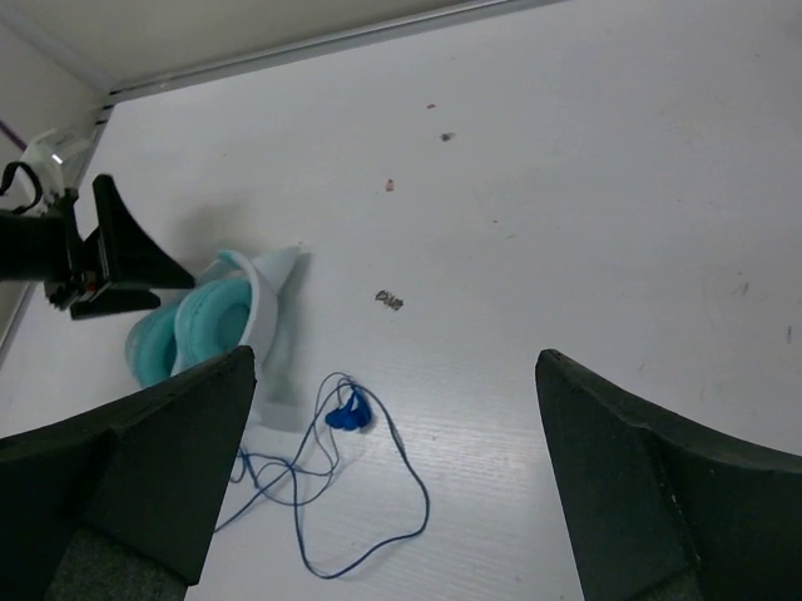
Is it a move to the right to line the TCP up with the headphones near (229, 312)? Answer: no
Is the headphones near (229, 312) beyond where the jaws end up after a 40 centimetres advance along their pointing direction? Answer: no
